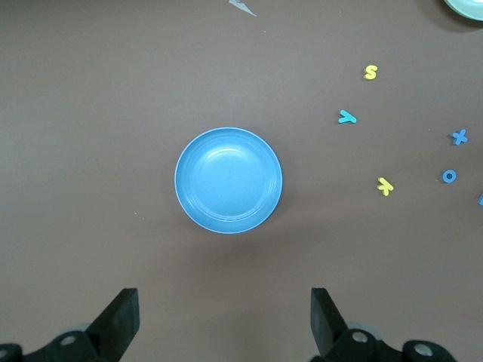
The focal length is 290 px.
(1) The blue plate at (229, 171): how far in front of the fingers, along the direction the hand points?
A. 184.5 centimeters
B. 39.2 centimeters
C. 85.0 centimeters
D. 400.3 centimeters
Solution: B
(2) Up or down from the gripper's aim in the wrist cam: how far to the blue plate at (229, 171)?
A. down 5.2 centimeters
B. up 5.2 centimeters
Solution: B
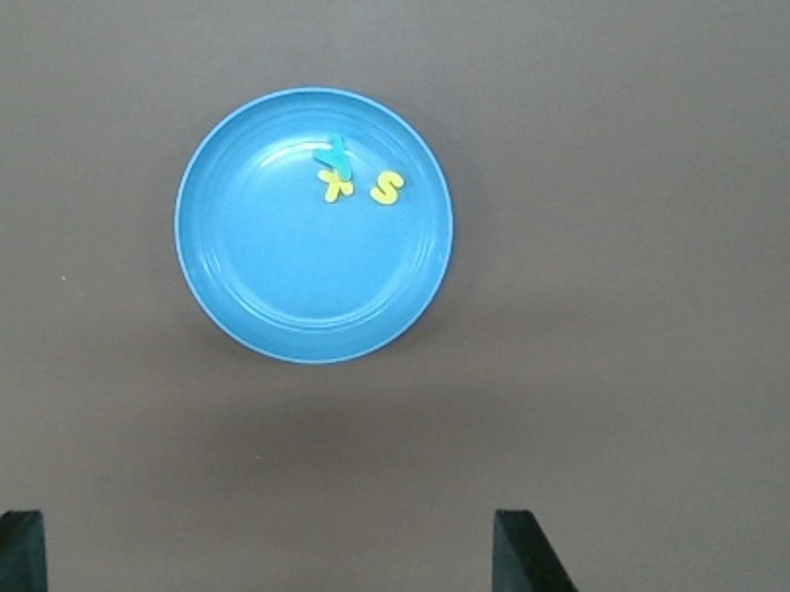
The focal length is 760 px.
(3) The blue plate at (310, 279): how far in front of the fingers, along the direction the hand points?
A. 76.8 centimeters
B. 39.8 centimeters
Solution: B
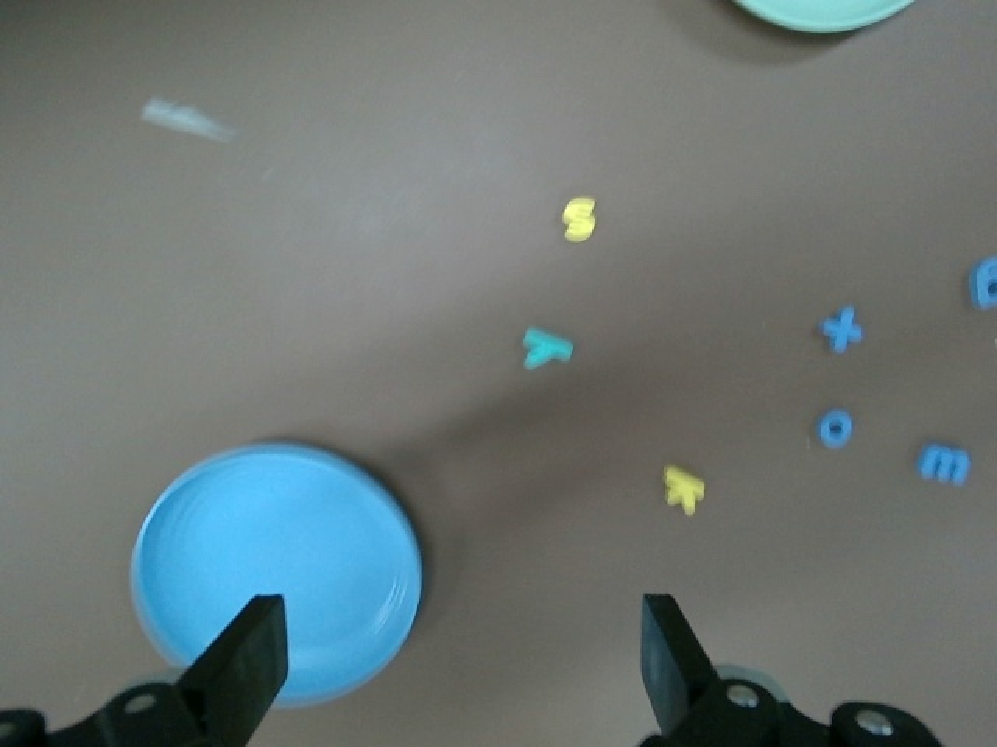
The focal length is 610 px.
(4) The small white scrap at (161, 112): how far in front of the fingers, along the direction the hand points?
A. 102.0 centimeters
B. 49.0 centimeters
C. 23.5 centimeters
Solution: C
